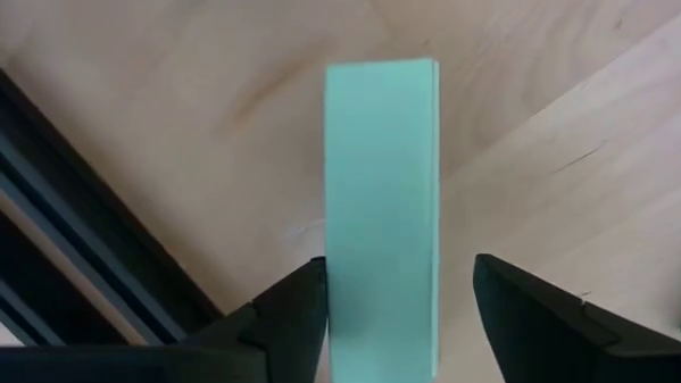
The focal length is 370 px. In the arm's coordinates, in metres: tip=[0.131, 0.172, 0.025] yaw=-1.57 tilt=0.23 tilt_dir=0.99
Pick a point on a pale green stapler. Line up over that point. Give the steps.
Pale green stapler: at (381, 216)
Going straight down, the gripper lands at: (401, 269)
Gap right in the picture ≈ -0.005 m
Gap up in the picture ≈ 0.019 m
Picture right, in the arm's axes = (cos(yaw), sin(yaw)) = (cos(-1.57), sin(-1.57)) = (0.001, -1.000)
Picture up, in the arm's axes = (-sin(yaw), cos(yaw)) = (1.000, 0.001)
Move = gap right × picture right + gap up × picture up = -0.005 × (0.001, -1.000) + 0.019 × (1.000, 0.001) = (0.019, 0.005) m
Goal = tip + move = (0.131, 0.172) + (0.019, 0.005) = (0.150, 0.177) m
Distance to move = √(0.019² + 0.005²) = 0.01965 m
Already lined up (within 0.02 m)? 0.01965 < 0.02, so yes
